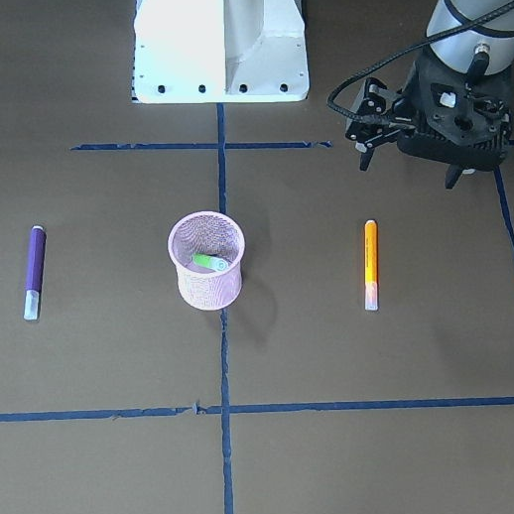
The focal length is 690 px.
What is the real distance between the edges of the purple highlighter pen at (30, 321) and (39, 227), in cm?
13.3
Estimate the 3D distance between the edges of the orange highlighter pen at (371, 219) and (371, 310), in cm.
13.1
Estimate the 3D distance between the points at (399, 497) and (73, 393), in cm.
41.0
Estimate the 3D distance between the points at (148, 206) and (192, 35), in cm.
28.3
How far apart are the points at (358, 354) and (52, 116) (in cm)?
57.0
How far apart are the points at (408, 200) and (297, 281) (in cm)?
20.9
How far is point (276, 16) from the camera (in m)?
1.05
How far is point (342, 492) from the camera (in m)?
0.80
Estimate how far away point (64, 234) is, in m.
0.92
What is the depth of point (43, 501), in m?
0.78
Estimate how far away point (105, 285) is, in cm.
89.3
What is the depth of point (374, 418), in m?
0.84
